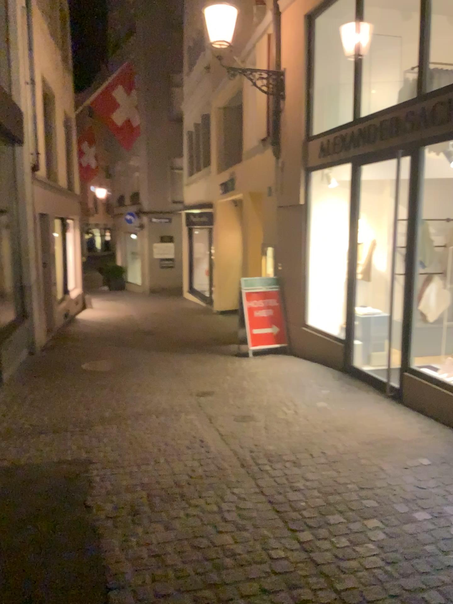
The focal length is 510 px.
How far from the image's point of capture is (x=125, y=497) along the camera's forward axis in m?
3.16

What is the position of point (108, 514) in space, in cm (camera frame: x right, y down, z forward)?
(-68, 128, 296)

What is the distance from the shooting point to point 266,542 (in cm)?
269

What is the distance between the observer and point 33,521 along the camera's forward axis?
9.50 ft

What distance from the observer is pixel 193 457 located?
3785 millimetres

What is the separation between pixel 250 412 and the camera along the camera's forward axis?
15.7 ft

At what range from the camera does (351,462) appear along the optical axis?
3668mm

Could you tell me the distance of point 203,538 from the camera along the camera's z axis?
273cm

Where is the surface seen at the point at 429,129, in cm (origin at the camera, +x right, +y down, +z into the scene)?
(186, -151, 463)

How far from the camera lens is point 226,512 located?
3.00 m

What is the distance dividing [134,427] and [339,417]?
1844 mm

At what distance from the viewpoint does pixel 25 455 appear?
3844mm

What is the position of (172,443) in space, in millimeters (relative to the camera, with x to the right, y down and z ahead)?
(-427, 1187, 4062)

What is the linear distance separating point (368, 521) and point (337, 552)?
1.20ft

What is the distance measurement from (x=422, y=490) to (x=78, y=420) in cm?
293
